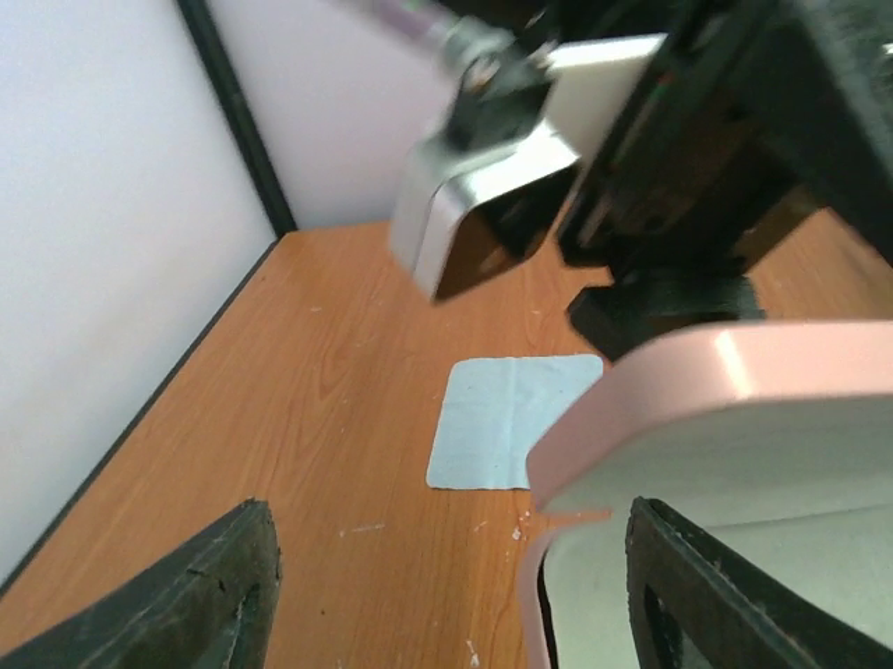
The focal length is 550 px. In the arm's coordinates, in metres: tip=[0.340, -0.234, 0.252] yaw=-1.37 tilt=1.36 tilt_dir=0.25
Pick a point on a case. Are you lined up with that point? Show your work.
Case: pixel (755, 428)
Spot straight below the gripper: below the image
Error right in the image ≈ 0.055 m
Error up in the image ≈ 0.011 m
Image right, in the arm's axes = (cos(yaw), sin(yaw)) = (cos(-1.37), sin(-1.37)) = (0.199, -0.980)
Image up, in the arm's axes = (-sin(yaw), cos(yaw)) = (0.980, 0.199)
Move = error right * image right + error up * image up = 0.055 * (0.199, -0.980) + 0.011 * (0.980, 0.199) = (0.022, -0.052) m
Target = tip + move = (0.340, -0.234) + (0.022, -0.052) = (0.362, -0.286) m
Length of the move = sqrt(0.022^2 + (-0.052)^2) = 0.056 m
Lined up (within 0.02 m)? 0.056 >= 0.02, so no
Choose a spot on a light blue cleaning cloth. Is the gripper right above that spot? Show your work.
Light blue cleaning cloth: pixel (504, 403)
Spot straight below the gripper: below the image
Error right in the image ≈ -0.007 m
Error up in the image ≈ 0.276 m
Image right, in the arm's axes = (cos(yaw), sin(yaw)) = (cos(-1.37), sin(-1.37)) = (0.199, -0.980)
Image up, in the arm's axes = (-sin(yaw), cos(yaw)) = (0.980, 0.199)
Move = error right * image right + error up * image up = -0.007 * (0.199, -0.980) + 0.276 * (0.980, 0.199) = (0.269, 0.062) m
Target = tip + move = (0.340, -0.234) + (0.269, 0.062) = (0.609, -0.172) m
Length of the move = sqrt(0.269^2 + 0.062^2) = 0.276 m
Lined up (within 0.02 m)? 0.276 >= 0.02, so no
